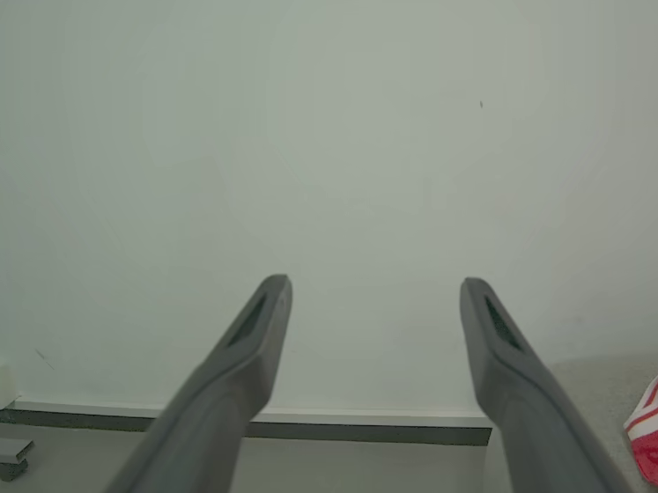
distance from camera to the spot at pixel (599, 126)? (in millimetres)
541 millimetres
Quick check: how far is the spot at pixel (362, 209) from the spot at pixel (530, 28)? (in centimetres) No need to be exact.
33 centimetres
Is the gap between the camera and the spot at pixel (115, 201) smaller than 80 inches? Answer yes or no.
yes
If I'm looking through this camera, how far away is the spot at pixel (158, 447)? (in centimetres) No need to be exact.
7 centimetres
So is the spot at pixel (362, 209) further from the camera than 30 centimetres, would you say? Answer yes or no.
yes
